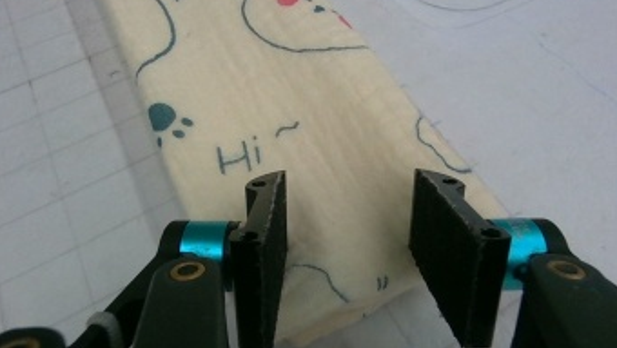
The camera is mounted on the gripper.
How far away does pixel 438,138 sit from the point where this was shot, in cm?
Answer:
11.5 cm
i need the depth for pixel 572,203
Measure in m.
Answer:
0.120 m
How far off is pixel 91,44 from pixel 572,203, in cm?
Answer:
18.7 cm
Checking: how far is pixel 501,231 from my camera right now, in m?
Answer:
0.067 m
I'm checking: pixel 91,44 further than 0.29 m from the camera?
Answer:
no
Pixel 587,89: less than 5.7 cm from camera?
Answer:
no
